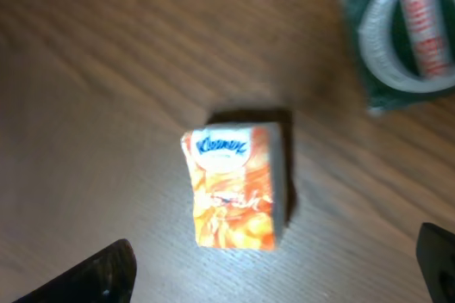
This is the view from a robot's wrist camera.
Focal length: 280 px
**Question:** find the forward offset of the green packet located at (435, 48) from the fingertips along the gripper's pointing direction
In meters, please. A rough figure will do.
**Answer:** 0.07 m

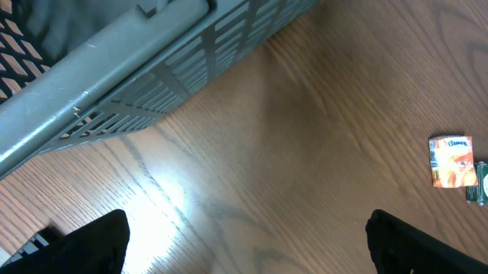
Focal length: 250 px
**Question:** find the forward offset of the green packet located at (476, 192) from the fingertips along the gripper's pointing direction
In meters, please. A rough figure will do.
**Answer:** 0.23 m

